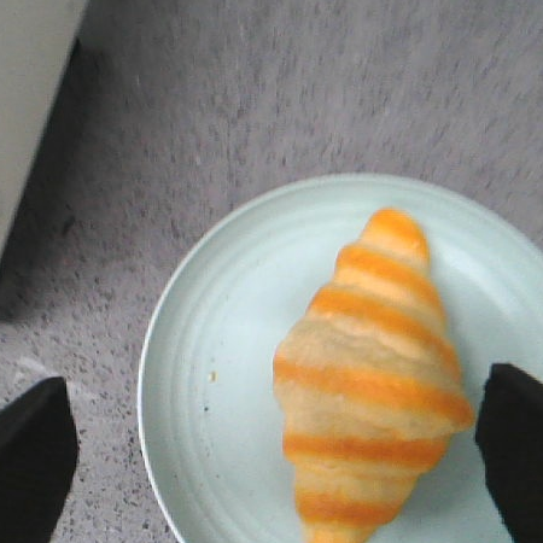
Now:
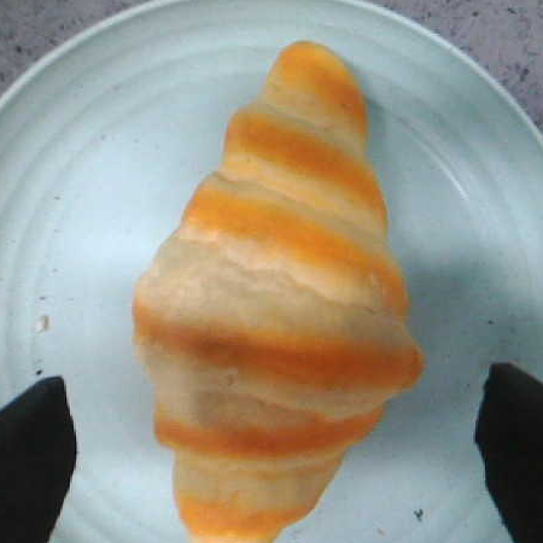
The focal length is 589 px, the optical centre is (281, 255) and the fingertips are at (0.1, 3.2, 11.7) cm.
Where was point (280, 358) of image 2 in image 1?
[371, 387]
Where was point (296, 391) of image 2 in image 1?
[381, 412]
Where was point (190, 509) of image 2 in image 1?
[306, 502]
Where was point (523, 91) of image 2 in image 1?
out of view
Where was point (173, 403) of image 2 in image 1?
[298, 421]
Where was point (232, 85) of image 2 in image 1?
[341, 233]
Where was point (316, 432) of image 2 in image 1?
[395, 447]
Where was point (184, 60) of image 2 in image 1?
[311, 219]
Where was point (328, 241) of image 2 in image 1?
[402, 320]
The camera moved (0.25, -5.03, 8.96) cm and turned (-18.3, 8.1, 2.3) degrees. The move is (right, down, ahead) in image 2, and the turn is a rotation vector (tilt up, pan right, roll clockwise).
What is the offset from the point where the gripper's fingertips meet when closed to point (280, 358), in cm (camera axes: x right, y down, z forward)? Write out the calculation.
Same point in image 1: (371, 387)
Lens distortion: small
Without the rotation = (371, 387) rotated by (18.3, -8.1, -2.3) degrees = (287, 194)
Shift in y = 194 - 358 = -164 px
Pixels from centre = 194 - 255 = -61 px
Depth = (focal length * move down - pixels from centre * move ahead) / shift = (589 * (-5.03) - (-61) * 8.96) / (-164) = (-2962.67 - (-546.56)) / (-164) = -2416.11 / (-164) = 14.7 cm
Right of the camera = (x - centre x) * depth / focal length = (280 - 281) * 14.7 / 589 = 0.0 cm
Down from the camera = (y - centre y) * depth / focal length = (358 - 255) * 14.7 / 589 = 2.6 cm
From the fingertips = (right, down, depth) - fingertips = (0.0, 2.6, 14.7) - (0.1, 3.2, 11.7) = (-0.1, -0.6, 3.0) cm
Would the fingertips close on that exact spot? no
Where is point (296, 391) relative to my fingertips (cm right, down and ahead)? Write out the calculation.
Same point in image 1: (381, 412)
Lens distortion: small
Without the rotation = (381, 412) rotated by (18.3, -8.1, -2.3) degrees = (297, 217)
Shift in y = 217 - 391 = -174 px
Pixels from centre = 217 - 255 = -38 px
Depth = (focal length * move down - pixels from centre * move ahead) / shift = (589 * (-5.03) - (-38) * 8.96) / (-174) = (-2962.67 - (-340.48)) / (-174) = -2622.19 / (-174) = 15.1 cm
Right of the camera = (x - centre x) * depth / focal length = (296 - 281) * 15.1 / 589 = 0.4 cm
Down from the camera = (y - centre y) * depth / focal length = (391 - 255) * 15.1 / 589 = 3.5 cm
From the fingertips = (right, down, depth) - fingertips = (0.4, 3.5, 15.1) - (0.1, 3.2, 11.7) = (0.3, 0.3, 3.4) cm
Would the fingertips close on that exact spot? no
